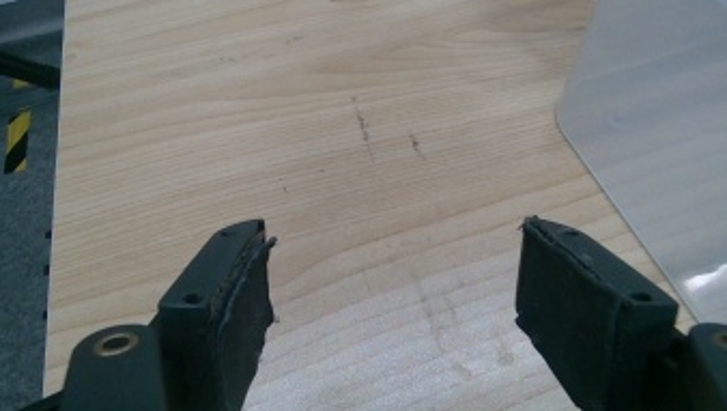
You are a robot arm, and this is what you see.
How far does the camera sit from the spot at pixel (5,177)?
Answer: 97.4 cm.
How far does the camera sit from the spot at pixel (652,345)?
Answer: 7.1 cm.
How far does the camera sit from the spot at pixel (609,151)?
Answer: 19.0 cm.
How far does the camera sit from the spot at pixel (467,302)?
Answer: 17.8 cm.
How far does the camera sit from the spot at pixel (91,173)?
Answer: 22.1 cm.
